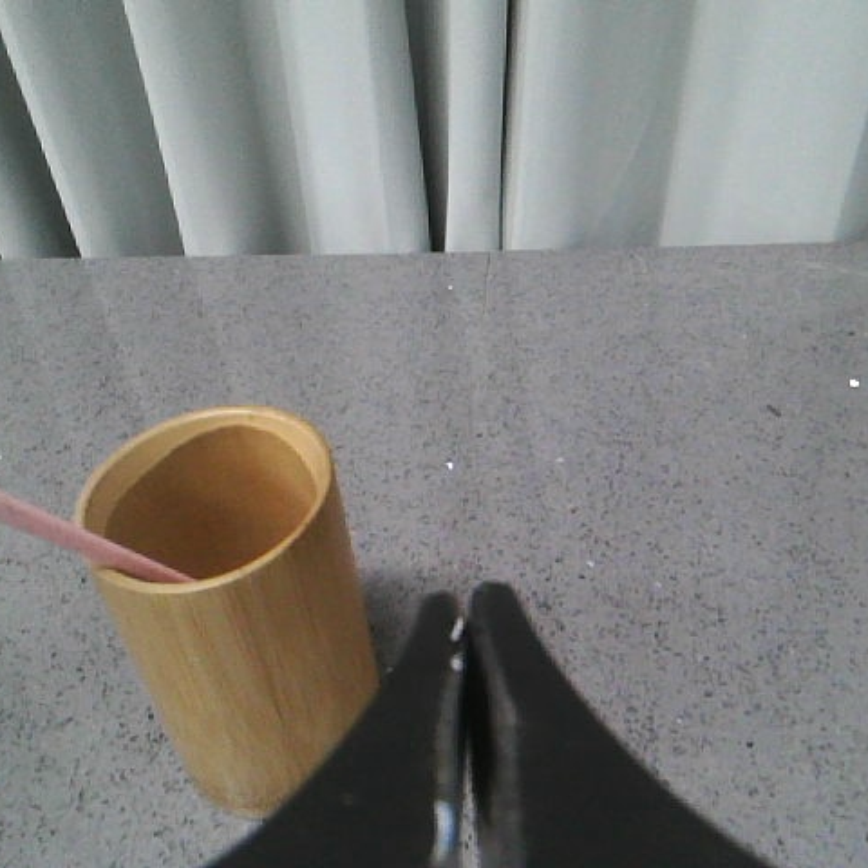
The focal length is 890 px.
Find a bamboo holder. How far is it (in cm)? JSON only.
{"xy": [235, 606], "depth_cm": 25.2}
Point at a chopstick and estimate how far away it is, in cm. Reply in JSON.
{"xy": [24, 514], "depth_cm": 22.6}
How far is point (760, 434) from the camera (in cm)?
47.6
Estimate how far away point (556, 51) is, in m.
0.560
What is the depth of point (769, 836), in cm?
31.1
